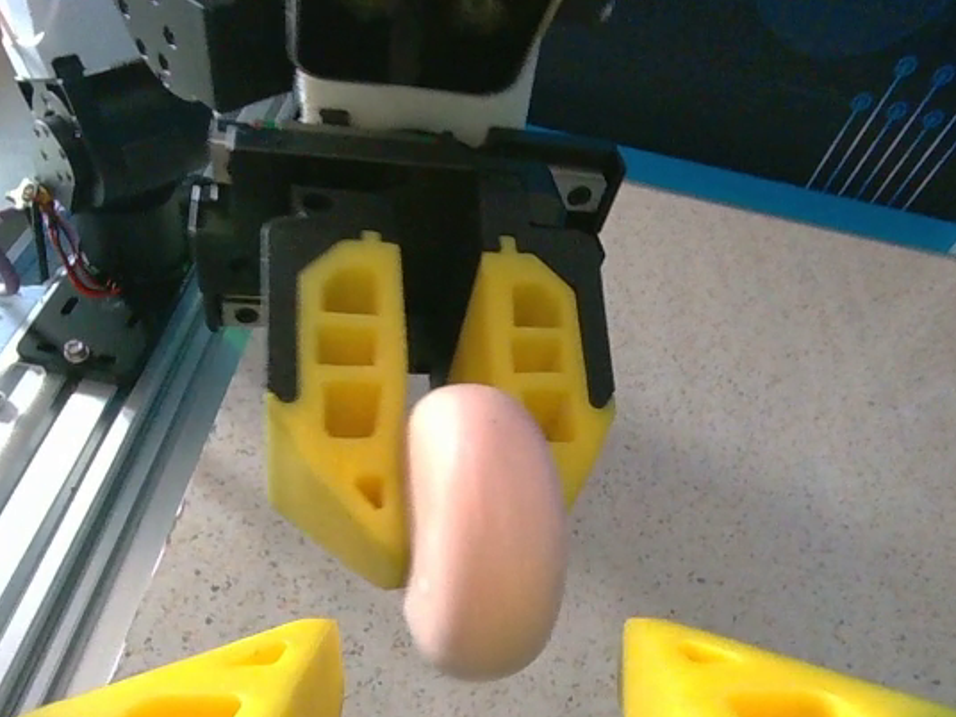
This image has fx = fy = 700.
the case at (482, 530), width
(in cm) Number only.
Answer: 2.4
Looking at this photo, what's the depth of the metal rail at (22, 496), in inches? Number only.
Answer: 14.1
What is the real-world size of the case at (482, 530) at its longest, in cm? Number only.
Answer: 4.7
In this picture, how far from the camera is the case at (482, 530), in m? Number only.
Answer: 0.099
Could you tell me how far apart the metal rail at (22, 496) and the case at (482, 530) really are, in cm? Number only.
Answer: 35.2
